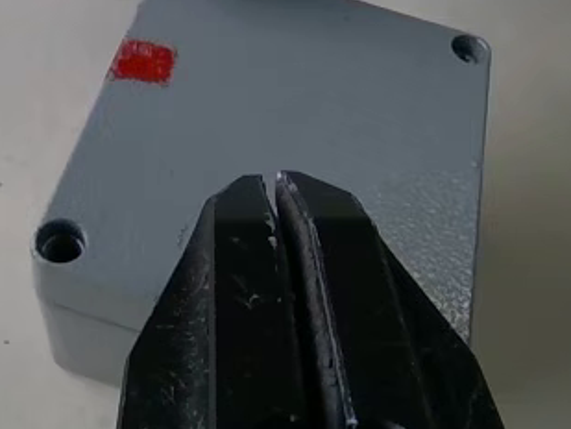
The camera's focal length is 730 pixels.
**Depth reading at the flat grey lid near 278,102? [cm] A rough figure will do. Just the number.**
14

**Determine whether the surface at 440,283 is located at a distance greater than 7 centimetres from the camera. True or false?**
True.

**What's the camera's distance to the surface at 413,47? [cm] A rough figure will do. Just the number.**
15

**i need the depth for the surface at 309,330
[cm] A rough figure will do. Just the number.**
7

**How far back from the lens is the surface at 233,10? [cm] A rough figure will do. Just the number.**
14

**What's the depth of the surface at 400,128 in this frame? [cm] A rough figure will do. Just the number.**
14

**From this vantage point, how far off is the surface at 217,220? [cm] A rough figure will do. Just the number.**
8

